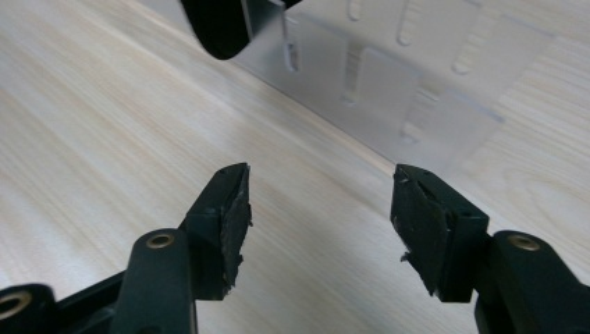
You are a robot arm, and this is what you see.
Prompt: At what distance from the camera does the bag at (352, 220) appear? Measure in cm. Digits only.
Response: no bag in this image

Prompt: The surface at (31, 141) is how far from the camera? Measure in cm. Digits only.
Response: 18.9

